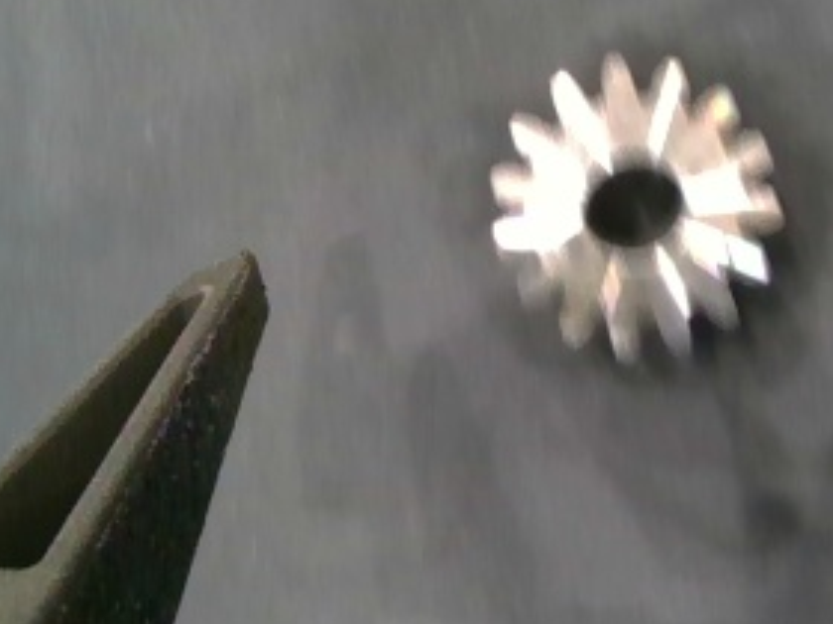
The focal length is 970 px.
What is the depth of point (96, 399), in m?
0.09
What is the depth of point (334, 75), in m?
0.17
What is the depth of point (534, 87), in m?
0.16
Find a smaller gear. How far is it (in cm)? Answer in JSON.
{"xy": [635, 212], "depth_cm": 14.9}
